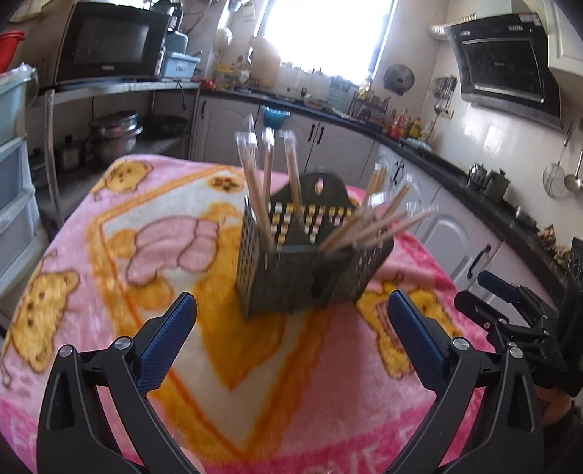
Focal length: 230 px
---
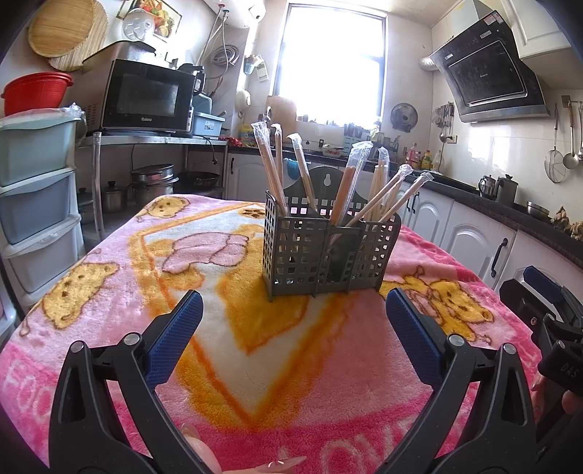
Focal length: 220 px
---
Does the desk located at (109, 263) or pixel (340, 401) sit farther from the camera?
desk located at (109, 263)
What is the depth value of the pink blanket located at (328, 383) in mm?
162
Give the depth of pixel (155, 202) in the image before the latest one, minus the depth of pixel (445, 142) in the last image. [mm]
-1144
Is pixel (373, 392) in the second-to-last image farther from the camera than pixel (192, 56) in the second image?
No.
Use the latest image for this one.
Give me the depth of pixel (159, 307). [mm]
214
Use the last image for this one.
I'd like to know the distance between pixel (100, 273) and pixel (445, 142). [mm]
2284
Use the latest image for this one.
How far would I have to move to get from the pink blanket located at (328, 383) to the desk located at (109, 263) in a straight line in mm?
344
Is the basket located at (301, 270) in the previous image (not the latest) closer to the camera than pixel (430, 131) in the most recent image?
Yes.
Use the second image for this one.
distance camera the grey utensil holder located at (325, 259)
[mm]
271
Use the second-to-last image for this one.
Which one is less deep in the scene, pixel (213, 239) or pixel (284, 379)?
pixel (284, 379)
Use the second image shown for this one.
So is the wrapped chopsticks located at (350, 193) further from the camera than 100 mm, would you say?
Yes.
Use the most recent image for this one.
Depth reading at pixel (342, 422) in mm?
123
